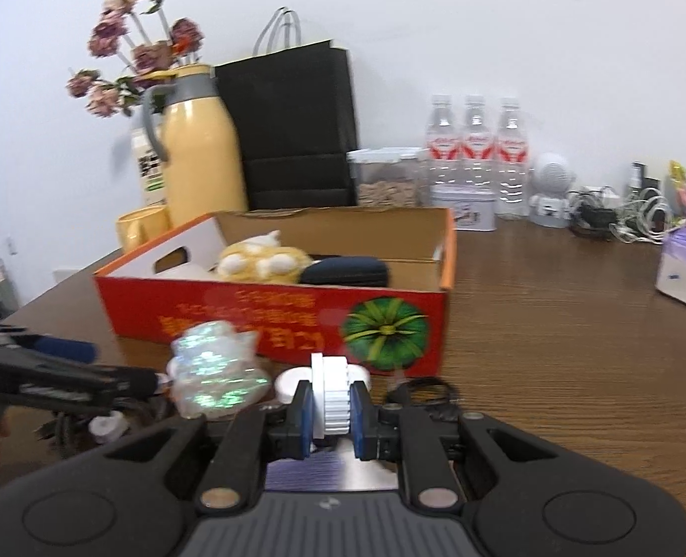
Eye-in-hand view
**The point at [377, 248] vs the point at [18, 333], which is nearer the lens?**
point at [18, 333]

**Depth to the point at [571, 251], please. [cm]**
48

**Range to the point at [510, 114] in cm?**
57

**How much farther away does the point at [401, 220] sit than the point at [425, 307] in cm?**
21

